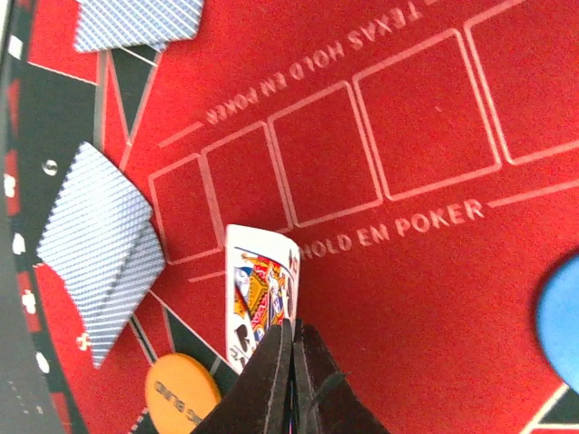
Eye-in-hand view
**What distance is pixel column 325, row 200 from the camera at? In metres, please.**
0.134 m

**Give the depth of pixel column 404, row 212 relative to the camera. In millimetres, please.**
120 mm

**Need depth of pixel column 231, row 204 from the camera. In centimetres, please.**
15.5 cm

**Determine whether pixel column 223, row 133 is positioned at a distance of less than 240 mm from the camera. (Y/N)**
Y

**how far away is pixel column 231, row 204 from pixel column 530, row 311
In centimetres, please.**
11.4 cm

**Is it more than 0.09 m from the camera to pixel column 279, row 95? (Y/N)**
Y

